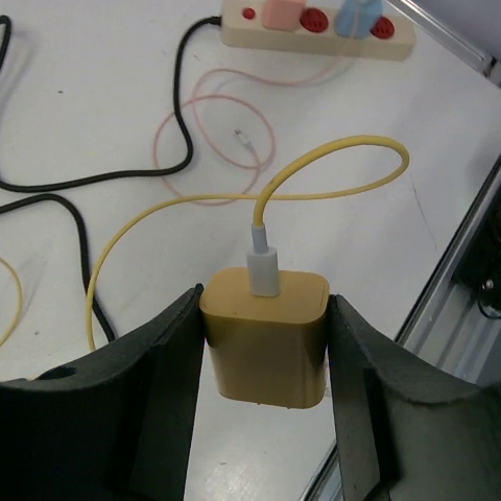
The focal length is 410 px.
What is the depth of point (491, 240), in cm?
47.8
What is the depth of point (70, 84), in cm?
43.6
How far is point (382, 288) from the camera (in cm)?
44.9
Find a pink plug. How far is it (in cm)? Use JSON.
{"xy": [281, 15], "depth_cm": 46.6}
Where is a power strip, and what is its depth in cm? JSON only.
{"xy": [392, 39], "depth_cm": 52.1}
